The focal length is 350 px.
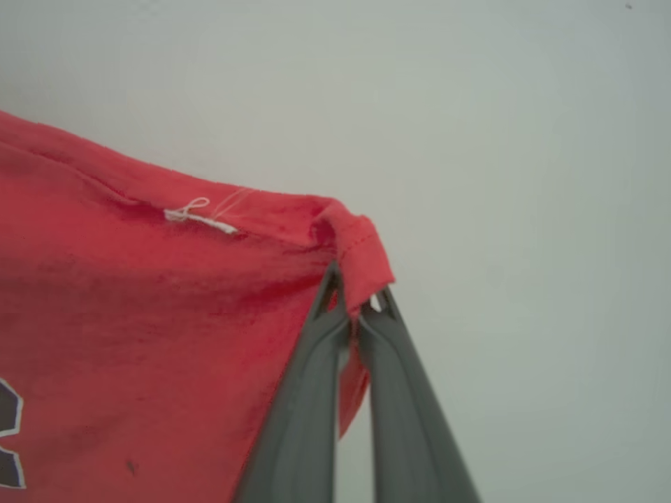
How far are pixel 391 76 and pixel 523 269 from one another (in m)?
0.18

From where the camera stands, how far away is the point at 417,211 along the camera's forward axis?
0.26 meters

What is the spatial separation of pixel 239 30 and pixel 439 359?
28.8 centimetres

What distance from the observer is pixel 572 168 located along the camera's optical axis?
256mm

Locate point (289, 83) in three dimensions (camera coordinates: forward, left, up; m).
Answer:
(0.248, 0.034, 0.122)

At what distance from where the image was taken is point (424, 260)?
0.26m

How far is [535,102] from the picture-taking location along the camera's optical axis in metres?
0.25

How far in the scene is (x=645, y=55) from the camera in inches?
9.84

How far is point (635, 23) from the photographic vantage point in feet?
0.81

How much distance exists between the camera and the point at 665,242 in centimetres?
26.2

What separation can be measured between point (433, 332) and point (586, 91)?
0.22m

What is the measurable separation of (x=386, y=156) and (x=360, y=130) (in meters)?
0.03

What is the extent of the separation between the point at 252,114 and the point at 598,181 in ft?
0.88

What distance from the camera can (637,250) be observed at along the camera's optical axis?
263 mm

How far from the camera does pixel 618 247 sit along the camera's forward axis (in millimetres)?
263

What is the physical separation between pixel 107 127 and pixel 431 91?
232 millimetres

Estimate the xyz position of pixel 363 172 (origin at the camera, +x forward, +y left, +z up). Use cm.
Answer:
(25.3, -2.1, 5.9)

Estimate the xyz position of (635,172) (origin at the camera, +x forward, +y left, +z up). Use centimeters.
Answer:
(25.5, -23.7, 6.3)
